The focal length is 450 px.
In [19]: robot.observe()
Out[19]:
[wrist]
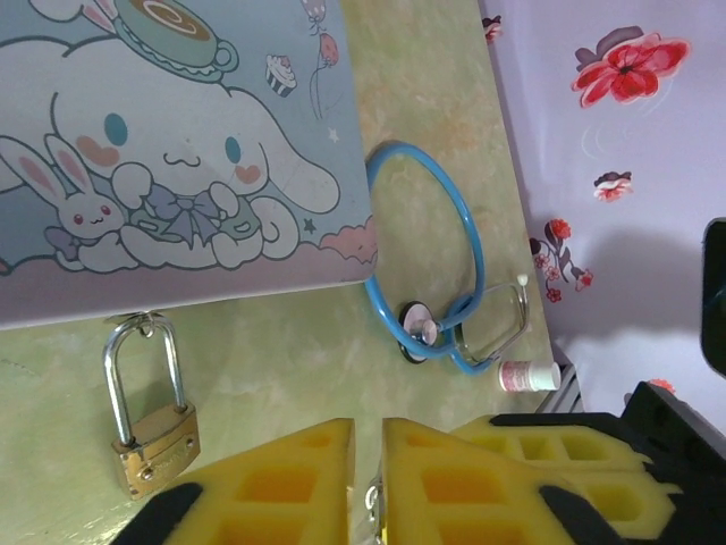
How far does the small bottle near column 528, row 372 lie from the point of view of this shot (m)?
It's roughly 0.421 m from the lens.
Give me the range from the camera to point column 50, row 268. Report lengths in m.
Somewhere near 0.096 m.
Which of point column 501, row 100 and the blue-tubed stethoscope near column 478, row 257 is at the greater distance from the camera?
My answer is point column 501, row 100.
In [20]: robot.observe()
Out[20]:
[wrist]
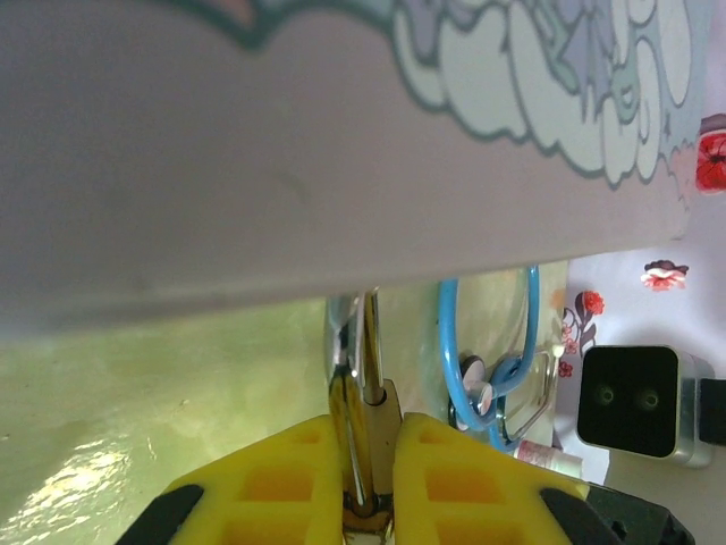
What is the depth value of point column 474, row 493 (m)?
0.069 m or so.
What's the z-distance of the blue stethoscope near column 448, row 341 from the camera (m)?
0.221 m, roughly.
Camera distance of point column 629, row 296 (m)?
Roughly 0.542 m.
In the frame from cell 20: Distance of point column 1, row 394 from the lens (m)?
Maybe 0.078 m.
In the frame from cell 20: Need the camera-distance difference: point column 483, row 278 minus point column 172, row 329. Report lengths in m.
by 0.175 m
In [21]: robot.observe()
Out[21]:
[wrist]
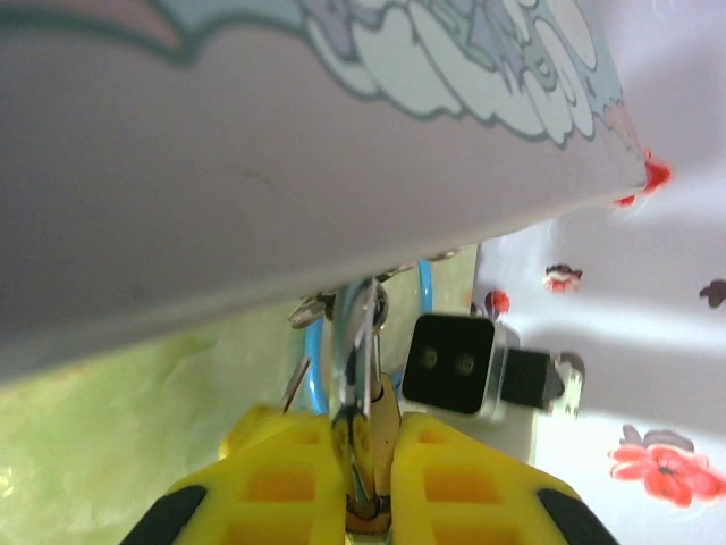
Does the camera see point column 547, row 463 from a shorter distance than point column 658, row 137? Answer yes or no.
No.
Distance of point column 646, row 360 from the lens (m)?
I'd estimate 0.531 m.
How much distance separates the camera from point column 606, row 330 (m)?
Point column 606, row 330 sits about 0.548 m away.
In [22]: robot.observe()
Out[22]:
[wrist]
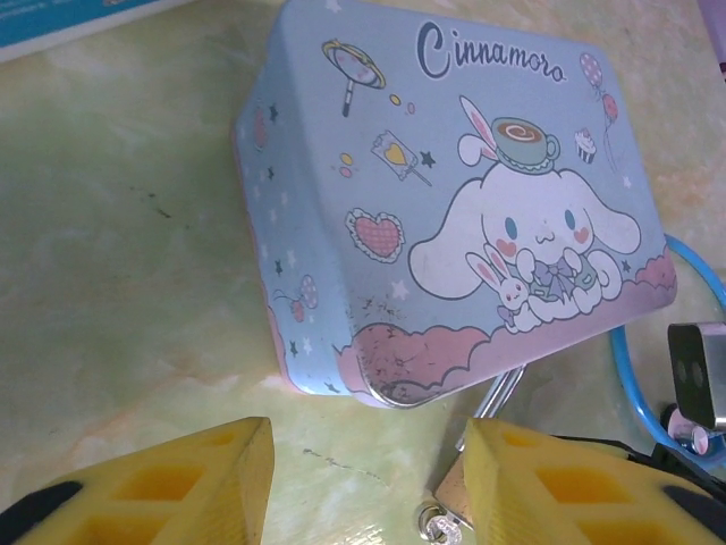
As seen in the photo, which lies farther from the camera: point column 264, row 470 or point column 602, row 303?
Point column 602, row 303, by depth.
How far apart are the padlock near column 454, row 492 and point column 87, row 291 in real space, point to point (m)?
Approximately 0.178 m.
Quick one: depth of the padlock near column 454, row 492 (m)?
Roughly 0.209 m from the viewpoint.
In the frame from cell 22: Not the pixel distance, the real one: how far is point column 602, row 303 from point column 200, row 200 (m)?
Approximately 0.166 m.
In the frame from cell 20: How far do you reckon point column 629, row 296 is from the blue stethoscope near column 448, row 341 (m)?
I get 0.429 m.
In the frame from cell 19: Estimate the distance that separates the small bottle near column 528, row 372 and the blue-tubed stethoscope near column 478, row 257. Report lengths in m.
approx 0.119 m
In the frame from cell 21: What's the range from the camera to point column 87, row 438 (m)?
Close to 0.139 m.
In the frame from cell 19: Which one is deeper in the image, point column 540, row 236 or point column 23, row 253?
Point column 540, row 236 is the farther one.
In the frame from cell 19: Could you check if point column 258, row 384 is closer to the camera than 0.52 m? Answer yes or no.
Yes.
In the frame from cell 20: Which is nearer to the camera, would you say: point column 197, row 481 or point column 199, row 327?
That would be point column 197, row 481.
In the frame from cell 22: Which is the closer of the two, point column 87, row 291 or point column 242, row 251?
I'd say point column 87, row 291.
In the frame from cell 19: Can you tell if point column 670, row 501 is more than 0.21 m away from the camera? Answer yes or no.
No.
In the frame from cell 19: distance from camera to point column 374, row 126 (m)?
0.335 m or so.
